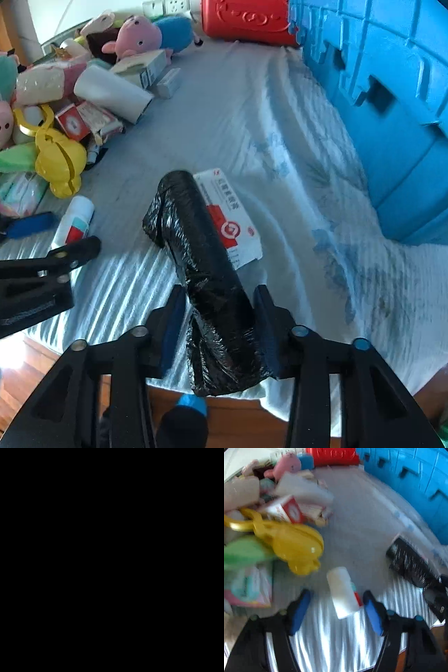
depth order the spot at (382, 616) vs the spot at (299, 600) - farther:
The spot at (299, 600)
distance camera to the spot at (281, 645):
4.0 cm
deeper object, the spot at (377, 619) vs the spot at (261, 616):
The spot at (261, 616)
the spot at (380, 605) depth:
8.5 cm
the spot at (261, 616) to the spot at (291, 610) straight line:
6.6 cm
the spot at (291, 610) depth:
7.7 cm
